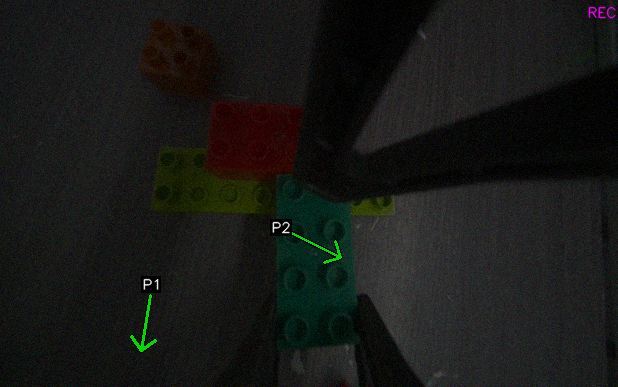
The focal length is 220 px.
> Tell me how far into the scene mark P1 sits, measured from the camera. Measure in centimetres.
11.1 cm
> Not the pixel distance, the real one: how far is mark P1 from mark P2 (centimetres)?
11.5 cm
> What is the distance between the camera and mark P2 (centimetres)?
8.8 cm
